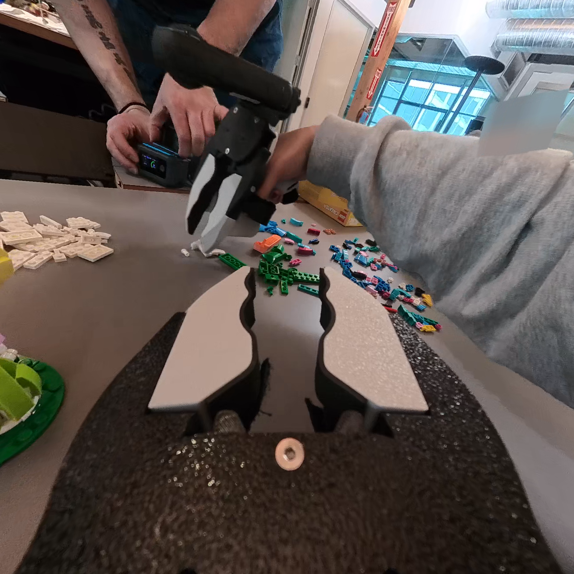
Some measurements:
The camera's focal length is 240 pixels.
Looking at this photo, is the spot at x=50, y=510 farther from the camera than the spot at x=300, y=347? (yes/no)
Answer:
no
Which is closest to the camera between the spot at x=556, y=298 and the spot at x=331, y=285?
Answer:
the spot at x=331, y=285
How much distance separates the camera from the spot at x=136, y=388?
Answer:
0.066m
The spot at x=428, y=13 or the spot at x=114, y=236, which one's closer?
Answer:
the spot at x=114, y=236
